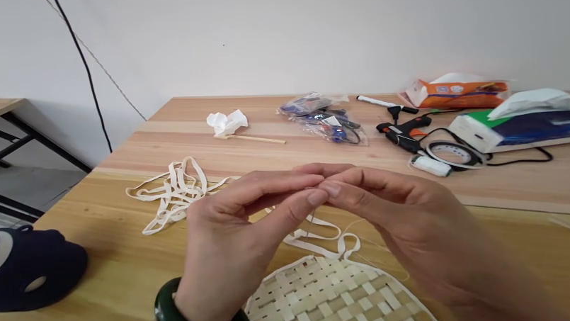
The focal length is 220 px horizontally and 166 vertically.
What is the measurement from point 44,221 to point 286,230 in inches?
20.16

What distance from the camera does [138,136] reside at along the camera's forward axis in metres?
0.556

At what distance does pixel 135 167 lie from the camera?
0.460 m

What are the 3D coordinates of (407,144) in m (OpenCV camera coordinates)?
(0.226, -0.042, 0.452)

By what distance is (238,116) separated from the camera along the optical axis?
55.4 centimetres

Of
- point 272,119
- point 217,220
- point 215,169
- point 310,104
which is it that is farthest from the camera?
point 272,119

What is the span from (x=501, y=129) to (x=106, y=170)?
30.42 inches

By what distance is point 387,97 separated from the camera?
617mm

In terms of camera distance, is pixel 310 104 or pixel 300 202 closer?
pixel 300 202

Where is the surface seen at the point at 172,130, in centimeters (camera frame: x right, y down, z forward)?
(-30.3, -10.6, 55.9)

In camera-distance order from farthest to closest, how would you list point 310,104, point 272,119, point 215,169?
point 272,119, point 310,104, point 215,169

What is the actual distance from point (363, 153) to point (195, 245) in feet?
1.299

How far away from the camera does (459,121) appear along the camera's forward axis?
47.5 cm

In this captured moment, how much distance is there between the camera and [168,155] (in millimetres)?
480

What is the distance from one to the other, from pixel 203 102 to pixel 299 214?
2.100ft

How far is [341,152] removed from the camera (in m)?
0.473

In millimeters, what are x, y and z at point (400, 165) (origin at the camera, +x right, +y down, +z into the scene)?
(206, 9, 447)

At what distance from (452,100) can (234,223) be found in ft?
2.003

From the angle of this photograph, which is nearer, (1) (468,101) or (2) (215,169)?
(2) (215,169)

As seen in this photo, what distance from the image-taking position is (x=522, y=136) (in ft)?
1.444

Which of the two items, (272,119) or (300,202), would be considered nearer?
(300,202)

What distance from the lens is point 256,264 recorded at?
0.456ft

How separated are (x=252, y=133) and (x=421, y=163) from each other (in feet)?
1.115
